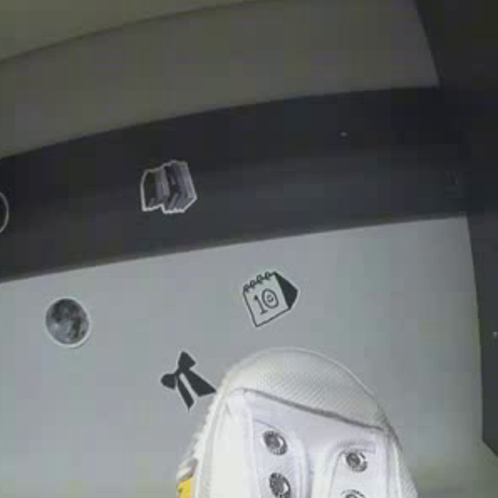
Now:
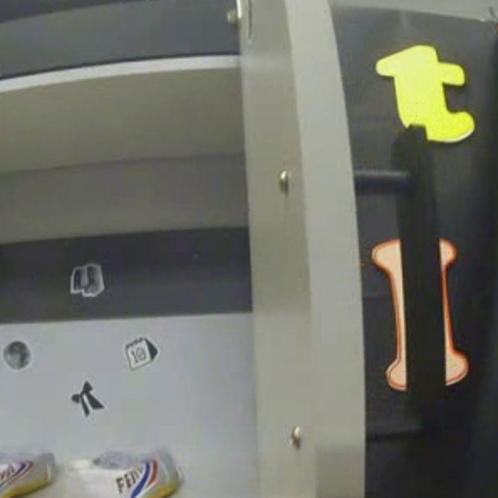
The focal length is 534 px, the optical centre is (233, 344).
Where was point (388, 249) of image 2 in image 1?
out of view
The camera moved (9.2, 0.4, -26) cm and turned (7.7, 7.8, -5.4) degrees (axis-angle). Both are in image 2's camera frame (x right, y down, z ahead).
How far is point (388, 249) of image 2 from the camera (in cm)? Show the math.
In image 1: out of view, so can't triangulate
Depth by eye ≈ 97.8 cm
